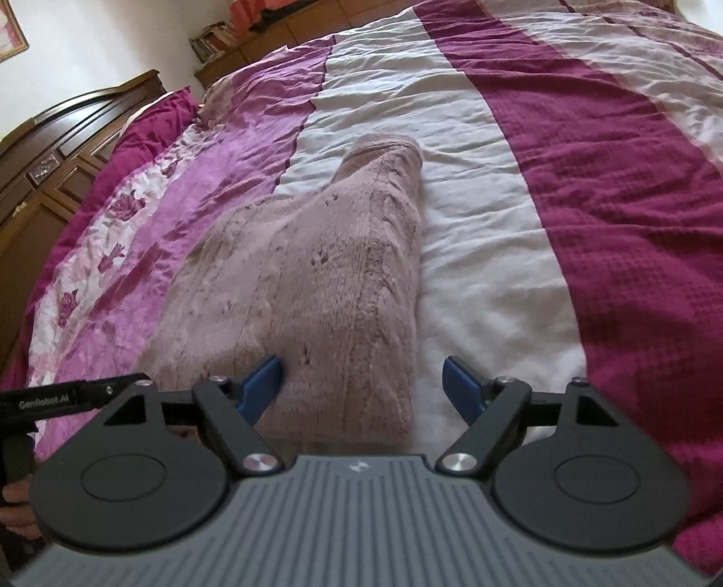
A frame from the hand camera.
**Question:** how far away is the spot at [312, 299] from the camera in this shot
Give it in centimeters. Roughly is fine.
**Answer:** Approximately 16 cm.

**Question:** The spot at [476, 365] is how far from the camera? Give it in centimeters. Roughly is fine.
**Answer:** That's 16 cm.

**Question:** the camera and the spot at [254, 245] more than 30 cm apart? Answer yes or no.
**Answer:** no

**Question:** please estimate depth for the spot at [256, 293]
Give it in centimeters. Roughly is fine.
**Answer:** 20 cm from the camera.

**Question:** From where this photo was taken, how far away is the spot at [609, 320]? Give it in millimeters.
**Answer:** The camera is 140 mm from the spot at [609, 320].

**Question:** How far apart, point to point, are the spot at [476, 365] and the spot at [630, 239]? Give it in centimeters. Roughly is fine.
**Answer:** Estimated: 13 cm.

